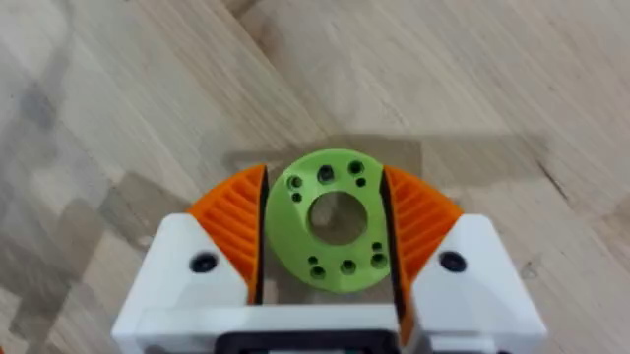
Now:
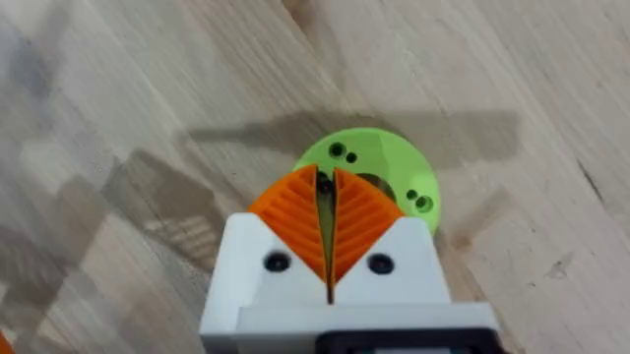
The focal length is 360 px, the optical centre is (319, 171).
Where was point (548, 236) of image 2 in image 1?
[515, 237]
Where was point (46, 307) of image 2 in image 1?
[54, 317]
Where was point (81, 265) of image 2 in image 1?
[82, 278]
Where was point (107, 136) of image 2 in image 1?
[102, 161]
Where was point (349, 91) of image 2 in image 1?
[313, 109]
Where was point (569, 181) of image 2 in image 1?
[531, 182]
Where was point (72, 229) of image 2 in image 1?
[74, 246]
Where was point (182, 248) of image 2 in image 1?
hidden
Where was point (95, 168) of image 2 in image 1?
[93, 190]
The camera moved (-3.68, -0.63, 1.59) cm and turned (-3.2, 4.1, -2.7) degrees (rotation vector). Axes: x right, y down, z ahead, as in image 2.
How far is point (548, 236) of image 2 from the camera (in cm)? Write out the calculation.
Match in image 1: (515, 237)
Lens distortion: small
With the camera's turn undone = (515, 237) rotated by (3.2, -4.1, 2.7) degrees = (479, 223)
Parallax in x = 479 − 548 = -69 px
Pixels from centre = 479 − 319 = 160 px
Depth = (focal length × move right − pixels from centre × move ahead) / parallax = (360 × (-3.68) − 160 × 1.59) / (-69) = (-1324.8 − 254.4) / (-69) = -1579.2 / (-69) = 22.9 cm
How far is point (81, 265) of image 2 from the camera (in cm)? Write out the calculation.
Match in image 1: (82, 278)
Lens distortion: small
With the camera's turn undone = (82, 278) rotated by (3.2, -4.1, 2.7) degrees = (42, 249)
Parallax in x = 42 − 81 = -39 px
Pixels from centre = 42 − 319 = -277 px
Depth = (focal length × move right − pixels from centre × move ahead) / parallax = (360 × (-3.68) − (-277) × 1.59) / (-39) = (-1324.8 − (-440.43)) / (-39) = -884.37 / (-39) = 22.7 cm
